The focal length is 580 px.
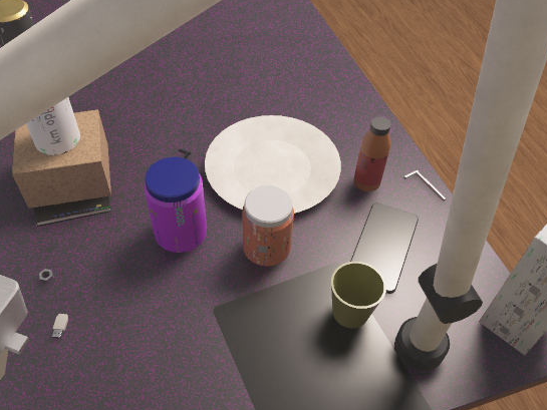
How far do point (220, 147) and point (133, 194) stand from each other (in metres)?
0.18

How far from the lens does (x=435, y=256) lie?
0.93 m

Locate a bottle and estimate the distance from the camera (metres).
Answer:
[372, 155], 0.945 metres

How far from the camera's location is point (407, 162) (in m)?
1.06

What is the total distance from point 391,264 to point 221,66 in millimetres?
571

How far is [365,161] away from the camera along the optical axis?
3.154 feet

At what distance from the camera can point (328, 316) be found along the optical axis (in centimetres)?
85.9

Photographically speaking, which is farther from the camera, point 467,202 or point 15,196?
point 15,196

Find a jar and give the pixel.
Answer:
[267, 225]

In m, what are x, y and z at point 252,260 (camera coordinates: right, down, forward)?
(-0.033, 0.086, 0.903)

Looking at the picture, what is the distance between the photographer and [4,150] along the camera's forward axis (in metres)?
1.05

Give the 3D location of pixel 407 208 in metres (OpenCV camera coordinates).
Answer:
(0.225, 0.005, 0.992)

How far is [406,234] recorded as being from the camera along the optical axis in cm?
94.7

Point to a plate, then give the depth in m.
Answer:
(273,160), 1.046 m

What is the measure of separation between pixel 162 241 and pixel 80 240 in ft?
0.47

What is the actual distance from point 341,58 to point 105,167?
56.8 centimetres

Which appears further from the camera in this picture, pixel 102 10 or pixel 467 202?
pixel 467 202

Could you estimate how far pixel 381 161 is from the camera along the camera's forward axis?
958mm

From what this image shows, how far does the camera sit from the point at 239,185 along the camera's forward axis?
3.295 feet
